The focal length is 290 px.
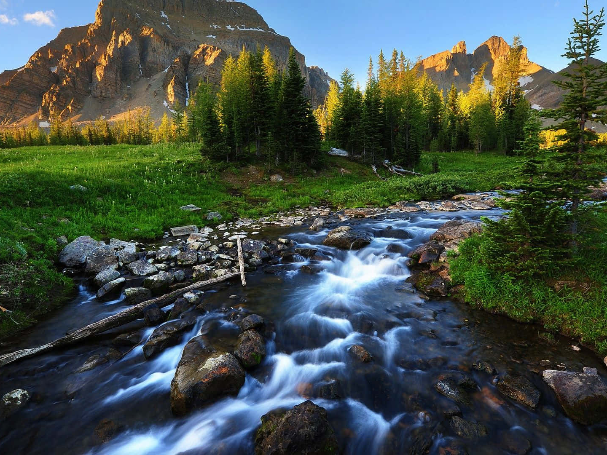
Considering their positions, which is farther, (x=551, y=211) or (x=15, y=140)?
(x=15, y=140)

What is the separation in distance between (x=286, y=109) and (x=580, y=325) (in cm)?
2838

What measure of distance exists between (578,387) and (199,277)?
9.47m

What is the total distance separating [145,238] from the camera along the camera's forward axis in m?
13.7

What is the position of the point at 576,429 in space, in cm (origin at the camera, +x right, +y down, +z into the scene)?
(430, 322, 502)

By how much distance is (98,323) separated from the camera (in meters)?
6.73

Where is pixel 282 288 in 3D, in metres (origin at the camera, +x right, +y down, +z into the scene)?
(-0.79, 2.08, 9.78)

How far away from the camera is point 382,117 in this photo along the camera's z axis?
3925 cm

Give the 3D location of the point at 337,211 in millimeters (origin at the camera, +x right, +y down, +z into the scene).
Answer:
(2227, -1171, 20757)

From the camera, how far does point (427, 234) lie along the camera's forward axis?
1354 cm

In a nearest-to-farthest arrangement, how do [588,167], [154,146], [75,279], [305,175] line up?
1. [588,167]
2. [75,279]
3. [305,175]
4. [154,146]

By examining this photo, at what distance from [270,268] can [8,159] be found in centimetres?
3049

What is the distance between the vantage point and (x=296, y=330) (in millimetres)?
7731

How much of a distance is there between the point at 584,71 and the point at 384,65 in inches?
2194

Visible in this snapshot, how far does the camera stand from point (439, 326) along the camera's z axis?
7.67 meters

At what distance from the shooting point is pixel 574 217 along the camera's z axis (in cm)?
762

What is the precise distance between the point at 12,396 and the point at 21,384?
0.44 metres

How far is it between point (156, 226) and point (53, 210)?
501 cm

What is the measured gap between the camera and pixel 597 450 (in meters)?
4.67

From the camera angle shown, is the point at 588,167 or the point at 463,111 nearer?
the point at 588,167

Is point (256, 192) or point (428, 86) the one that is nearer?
point (256, 192)

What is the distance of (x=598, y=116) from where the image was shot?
7.28m

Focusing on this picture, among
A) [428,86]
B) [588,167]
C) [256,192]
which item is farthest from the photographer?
[428,86]
